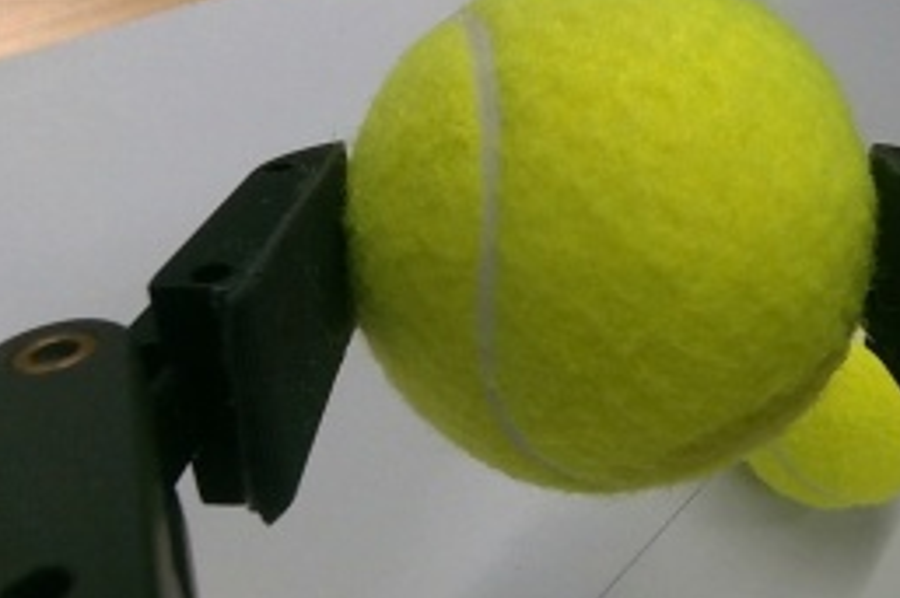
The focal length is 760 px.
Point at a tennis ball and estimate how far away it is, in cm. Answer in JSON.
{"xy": [611, 211], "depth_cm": 8.0}
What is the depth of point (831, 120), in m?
0.09
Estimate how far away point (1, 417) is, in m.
0.06
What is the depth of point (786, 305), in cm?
8.6
